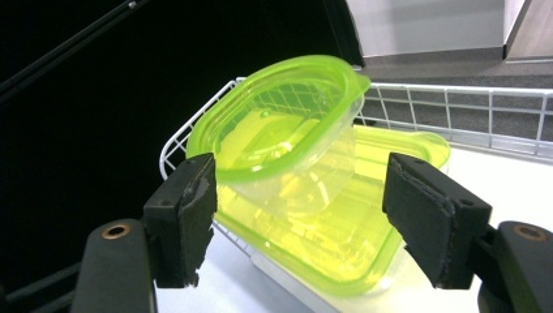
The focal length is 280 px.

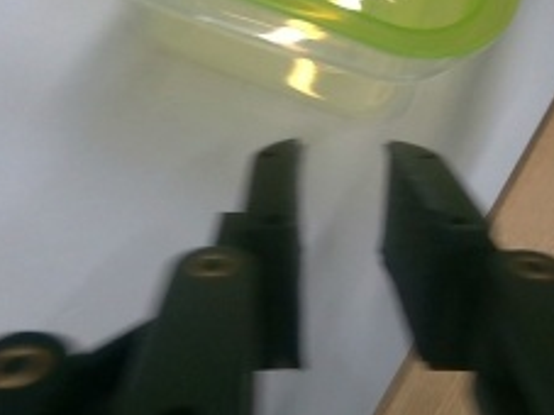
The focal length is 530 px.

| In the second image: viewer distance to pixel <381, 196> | 15 cm. |
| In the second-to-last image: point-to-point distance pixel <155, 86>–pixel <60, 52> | 32 cm. |
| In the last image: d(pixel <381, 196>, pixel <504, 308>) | 8 cm. |
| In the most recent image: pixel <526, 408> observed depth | 6 cm. |
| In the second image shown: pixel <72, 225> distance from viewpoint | 14 cm. |
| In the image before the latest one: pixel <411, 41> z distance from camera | 168 cm. |
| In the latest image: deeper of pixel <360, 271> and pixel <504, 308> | Pixel <360, 271>. |
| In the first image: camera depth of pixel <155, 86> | 113 cm. |
